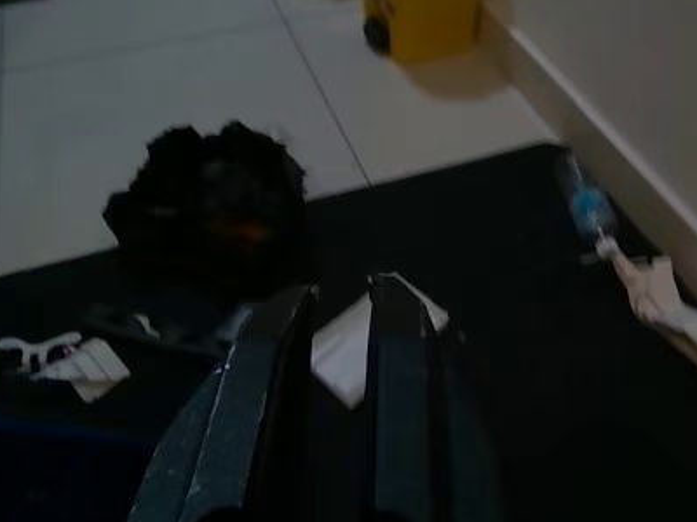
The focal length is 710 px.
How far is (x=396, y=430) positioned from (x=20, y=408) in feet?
3.044

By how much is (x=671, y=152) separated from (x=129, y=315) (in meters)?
0.786

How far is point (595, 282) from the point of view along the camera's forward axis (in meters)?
1.003

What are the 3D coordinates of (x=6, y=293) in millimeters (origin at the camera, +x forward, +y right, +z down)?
(1021, -473, 42)

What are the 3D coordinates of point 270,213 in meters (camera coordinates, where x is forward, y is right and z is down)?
(0.998, -0.107, -0.069)

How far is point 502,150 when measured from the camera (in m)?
1.215

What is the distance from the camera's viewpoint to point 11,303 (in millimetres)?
1008

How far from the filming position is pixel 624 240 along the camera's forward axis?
1049 mm

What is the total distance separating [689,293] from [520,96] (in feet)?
1.723

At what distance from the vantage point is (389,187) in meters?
1.151

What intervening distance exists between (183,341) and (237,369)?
878 millimetres

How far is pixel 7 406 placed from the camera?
35.42 inches

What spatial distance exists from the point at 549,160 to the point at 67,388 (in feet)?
2.668

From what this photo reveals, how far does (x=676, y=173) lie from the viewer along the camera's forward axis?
0.967m

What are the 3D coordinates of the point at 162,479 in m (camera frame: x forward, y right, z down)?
(0.073, -0.018, 0.022)

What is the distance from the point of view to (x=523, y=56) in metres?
1.269

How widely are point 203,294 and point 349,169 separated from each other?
346 millimetres

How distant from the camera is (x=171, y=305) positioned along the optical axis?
0.994 metres
